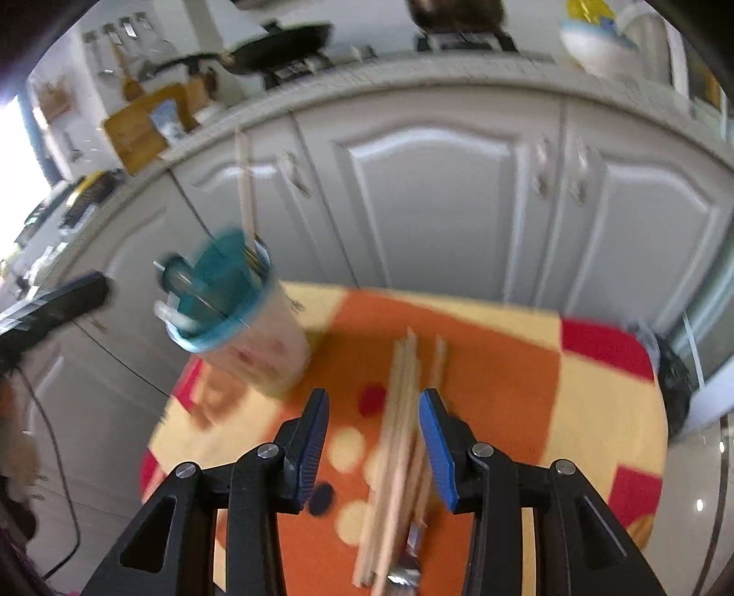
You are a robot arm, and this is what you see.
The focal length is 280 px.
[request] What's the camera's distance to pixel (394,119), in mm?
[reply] 356 mm from the camera.
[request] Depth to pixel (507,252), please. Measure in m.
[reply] It's 0.496 m away.
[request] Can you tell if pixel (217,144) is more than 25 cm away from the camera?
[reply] Yes
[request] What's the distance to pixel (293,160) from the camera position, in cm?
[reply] Close to 46.8 cm.
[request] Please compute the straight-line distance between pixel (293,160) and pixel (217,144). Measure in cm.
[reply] Approximately 20.0 cm.
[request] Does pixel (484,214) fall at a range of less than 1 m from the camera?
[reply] Yes
